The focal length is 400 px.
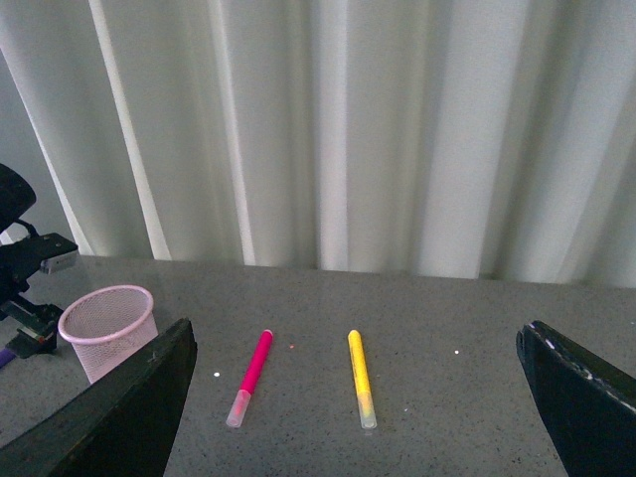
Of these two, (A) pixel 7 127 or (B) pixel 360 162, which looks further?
(A) pixel 7 127

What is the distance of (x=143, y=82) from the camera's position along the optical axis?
0.536 meters

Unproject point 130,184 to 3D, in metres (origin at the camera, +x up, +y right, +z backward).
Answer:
(0.101, -0.320, -0.671)

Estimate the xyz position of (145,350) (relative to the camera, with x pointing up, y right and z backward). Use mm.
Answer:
(-23, -37, -85)

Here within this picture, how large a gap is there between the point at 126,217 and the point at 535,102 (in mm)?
677

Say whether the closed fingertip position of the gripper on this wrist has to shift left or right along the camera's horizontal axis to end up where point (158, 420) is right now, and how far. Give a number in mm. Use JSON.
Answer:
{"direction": "left", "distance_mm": 41}

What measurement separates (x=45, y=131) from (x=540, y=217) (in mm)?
757

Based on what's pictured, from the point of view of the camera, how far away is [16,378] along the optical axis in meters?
0.464

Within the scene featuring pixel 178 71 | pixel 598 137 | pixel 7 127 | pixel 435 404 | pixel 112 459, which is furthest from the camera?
pixel 7 127

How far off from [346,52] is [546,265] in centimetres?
44.2

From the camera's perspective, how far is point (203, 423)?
15.90 inches

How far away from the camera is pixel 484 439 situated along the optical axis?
0.382m

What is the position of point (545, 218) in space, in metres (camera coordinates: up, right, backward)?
(0.038, 0.338, -0.586)

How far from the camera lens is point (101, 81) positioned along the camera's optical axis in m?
0.570

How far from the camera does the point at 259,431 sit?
0.394m

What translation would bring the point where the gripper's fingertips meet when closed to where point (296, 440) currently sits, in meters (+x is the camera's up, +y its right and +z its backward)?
(-0.170, -0.029, -0.284)

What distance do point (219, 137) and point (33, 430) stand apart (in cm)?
58.9

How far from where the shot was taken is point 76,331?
40.0cm

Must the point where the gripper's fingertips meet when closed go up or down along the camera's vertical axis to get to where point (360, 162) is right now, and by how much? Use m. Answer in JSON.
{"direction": "up", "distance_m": 0.137}

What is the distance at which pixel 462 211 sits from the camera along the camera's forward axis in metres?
0.584

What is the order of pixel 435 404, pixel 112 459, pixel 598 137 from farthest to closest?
pixel 598 137
pixel 435 404
pixel 112 459

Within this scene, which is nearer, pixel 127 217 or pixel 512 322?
pixel 512 322

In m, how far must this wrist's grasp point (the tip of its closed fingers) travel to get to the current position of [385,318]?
0.464

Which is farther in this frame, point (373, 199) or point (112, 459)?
point (373, 199)

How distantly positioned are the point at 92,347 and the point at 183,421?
4.66 inches

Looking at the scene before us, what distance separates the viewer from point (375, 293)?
0.605 m

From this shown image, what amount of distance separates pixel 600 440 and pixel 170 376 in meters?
0.087
